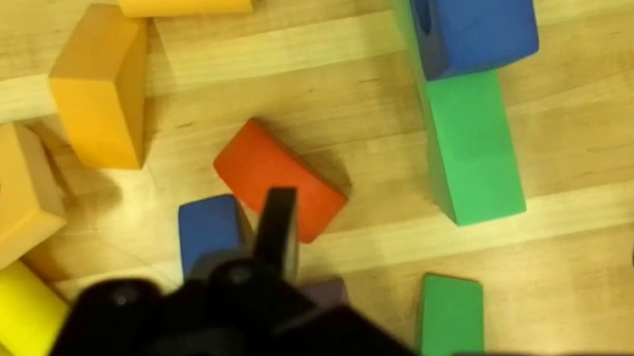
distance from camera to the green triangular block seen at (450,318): 0.37 metres
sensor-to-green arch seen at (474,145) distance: 0.31 metres
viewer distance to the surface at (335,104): 0.39 metres
